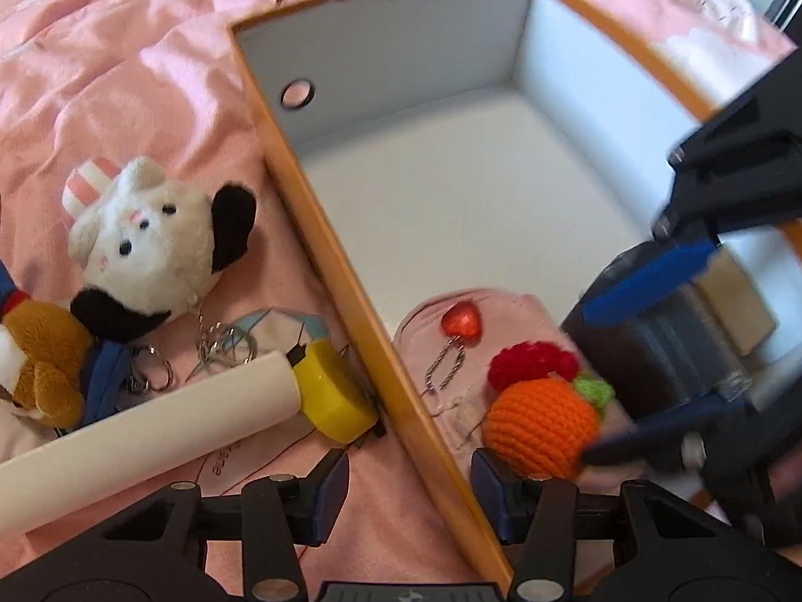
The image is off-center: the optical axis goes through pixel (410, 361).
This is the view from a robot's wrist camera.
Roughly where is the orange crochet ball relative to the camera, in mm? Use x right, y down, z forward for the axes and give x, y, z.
(51, 27, 172)
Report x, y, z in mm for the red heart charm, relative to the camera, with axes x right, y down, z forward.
(25, -17, 212)
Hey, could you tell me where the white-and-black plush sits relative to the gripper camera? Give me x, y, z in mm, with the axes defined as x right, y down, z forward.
(-116, -49, 175)
